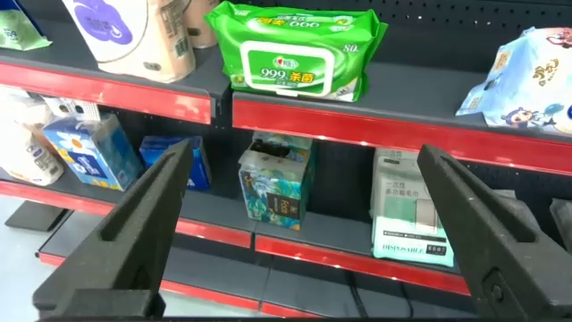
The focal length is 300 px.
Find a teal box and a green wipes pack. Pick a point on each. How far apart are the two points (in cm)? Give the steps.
Teal box: pixel (90, 142), depth ≈ 64.5 cm
Green wipes pack: pixel (298, 52), depth ≈ 34.7 cm
Offset across the image ≈ 45.7 cm
Depth offset = 64.5 − 34.7 = 29.8 cm
Straight-line distance = √(offset across the image² + depth offset²) = √(45.7² + 29.8²) = 54.6 cm
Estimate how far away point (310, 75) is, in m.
0.37
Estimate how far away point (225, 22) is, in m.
0.35
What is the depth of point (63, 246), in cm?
102.5
